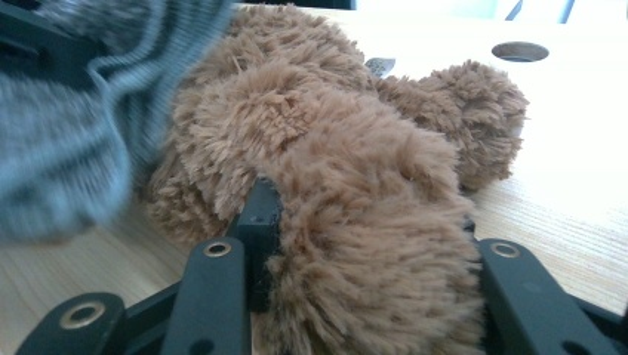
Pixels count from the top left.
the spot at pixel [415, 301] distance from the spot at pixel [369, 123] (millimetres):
46
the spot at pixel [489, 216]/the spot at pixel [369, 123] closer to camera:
spot at pixel [369, 123]
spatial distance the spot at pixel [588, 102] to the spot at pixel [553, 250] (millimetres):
157
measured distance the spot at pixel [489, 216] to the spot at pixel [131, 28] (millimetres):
201
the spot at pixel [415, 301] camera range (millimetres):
64
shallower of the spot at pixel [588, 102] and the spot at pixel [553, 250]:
spot at pixel [553, 250]
